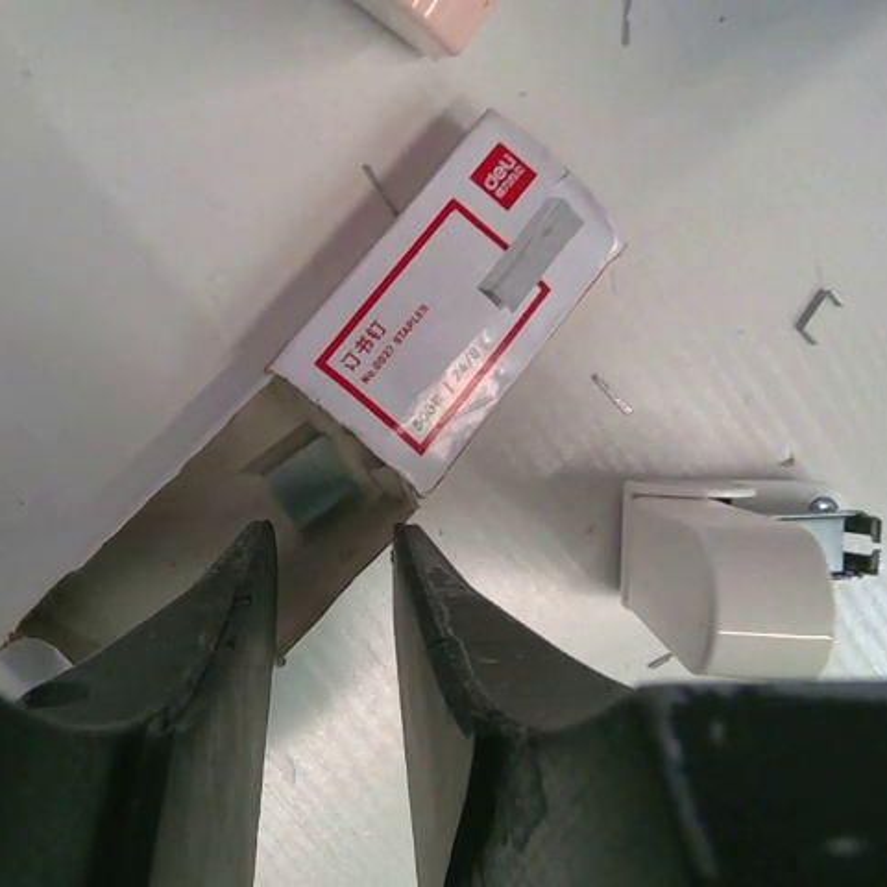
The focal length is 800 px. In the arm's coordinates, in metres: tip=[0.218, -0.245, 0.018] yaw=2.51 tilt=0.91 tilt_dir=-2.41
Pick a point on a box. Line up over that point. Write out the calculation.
Box: at (346, 435)
Where the gripper would land: (329, 540)
Error right in the image: about 0.002 m
Error up in the image: about 0.020 m
Image right, in the arm's axes = (cos(yaw), sin(yaw)) = (cos(2.51), sin(2.51)) = (-0.807, 0.590)
Image up, in the arm's axes = (-sin(yaw), cos(yaw)) = (-0.590, -0.807)
Move = error right * image right + error up * image up = 0.002 * (-0.807, 0.590) + 0.020 * (-0.590, -0.807) = (-0.013, -0.015) m
Target = tip + move = (0.218, -0.245) + (-0.013, -0.015) = (0.205, -0.260) m
Length of the move = sqrt((-0.013)^2 + (-0.015)^2) = 0.01985 m
Lined up already (within 0.02 m)? 0.01985 < 0.02, so yes
